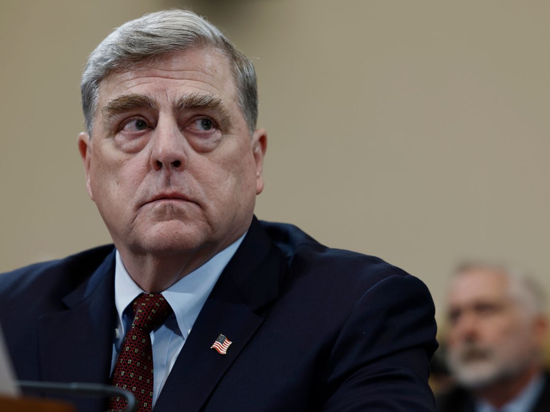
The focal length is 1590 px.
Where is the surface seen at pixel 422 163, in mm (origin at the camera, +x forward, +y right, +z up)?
(9900, 919, 262)

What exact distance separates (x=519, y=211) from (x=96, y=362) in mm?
5672

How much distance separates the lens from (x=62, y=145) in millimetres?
10361

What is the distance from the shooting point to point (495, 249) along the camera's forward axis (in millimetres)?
9577

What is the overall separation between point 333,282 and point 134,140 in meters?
0.70

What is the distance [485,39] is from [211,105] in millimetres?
5465

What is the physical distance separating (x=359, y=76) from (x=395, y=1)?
0.52 m

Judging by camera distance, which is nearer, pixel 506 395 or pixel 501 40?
pixel 506 395

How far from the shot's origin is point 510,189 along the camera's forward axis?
9709mm

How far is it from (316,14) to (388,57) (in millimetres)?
534

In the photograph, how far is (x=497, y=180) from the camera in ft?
32.0

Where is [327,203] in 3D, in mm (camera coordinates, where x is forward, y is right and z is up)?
(10006, 332, 15)

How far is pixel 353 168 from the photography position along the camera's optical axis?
32.8 feet

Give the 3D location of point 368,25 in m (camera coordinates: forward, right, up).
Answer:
(10.07, 0.59, 1.15)

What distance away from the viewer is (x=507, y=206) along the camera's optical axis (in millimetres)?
9701

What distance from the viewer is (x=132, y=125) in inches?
182

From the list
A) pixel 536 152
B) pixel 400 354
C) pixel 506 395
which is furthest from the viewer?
pixel 536 152

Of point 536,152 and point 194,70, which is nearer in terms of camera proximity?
point 194,70

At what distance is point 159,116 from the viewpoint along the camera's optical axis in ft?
14.8

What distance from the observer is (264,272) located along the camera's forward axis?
15.2 feet

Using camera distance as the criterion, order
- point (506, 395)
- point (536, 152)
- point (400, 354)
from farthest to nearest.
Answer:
point (536, 152) > point (506, 395) > point (400, 354)

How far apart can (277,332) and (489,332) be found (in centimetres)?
437
